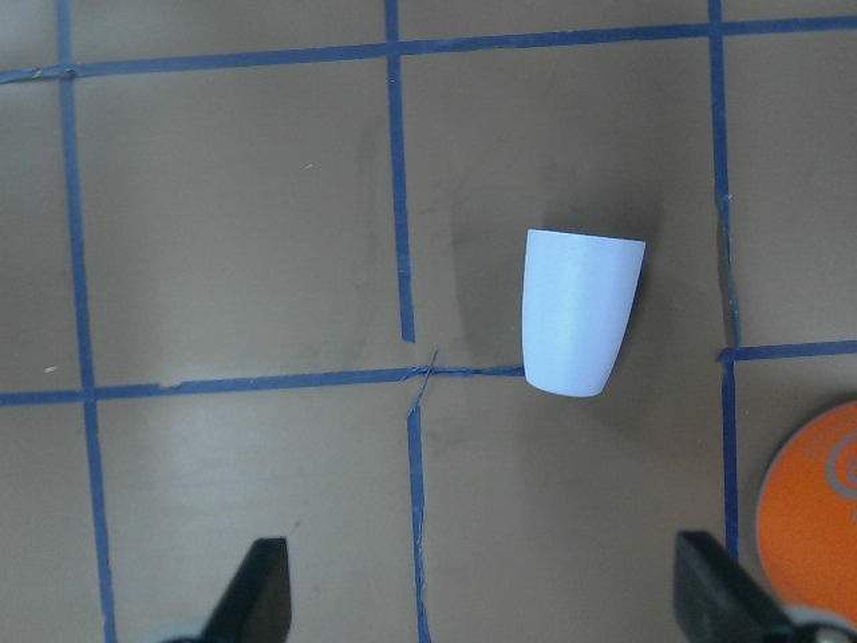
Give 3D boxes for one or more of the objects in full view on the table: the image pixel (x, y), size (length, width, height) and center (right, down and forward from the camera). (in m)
1. white cup: [579, 290]; [0.104, 0.071, 0.072]; [0.098, -0.005, 0.429] m

